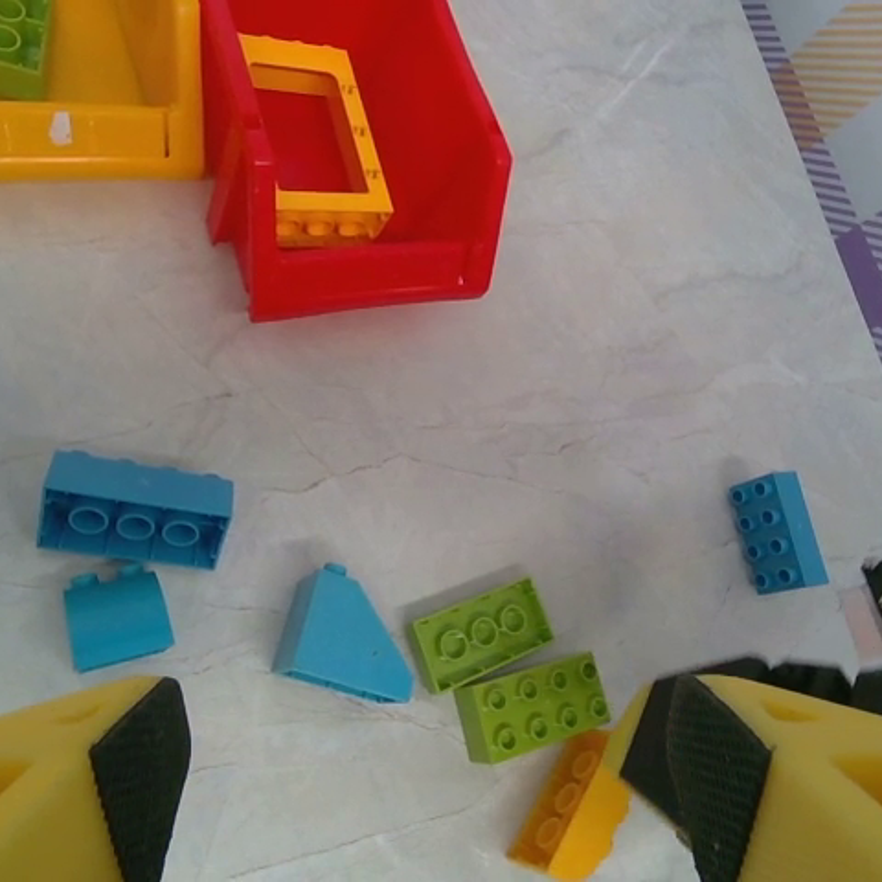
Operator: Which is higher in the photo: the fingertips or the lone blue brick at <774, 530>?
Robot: the lone blue brick at <774, 530>
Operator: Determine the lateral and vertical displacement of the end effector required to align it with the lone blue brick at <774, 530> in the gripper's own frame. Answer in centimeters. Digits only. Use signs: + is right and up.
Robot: (+19.3, -14.4)
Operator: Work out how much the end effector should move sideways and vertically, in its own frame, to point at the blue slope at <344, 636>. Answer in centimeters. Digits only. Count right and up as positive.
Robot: (-3.0, -11.0)
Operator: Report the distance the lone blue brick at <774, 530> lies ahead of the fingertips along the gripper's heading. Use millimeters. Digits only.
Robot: 265
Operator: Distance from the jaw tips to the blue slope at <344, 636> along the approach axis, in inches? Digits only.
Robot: 5.6
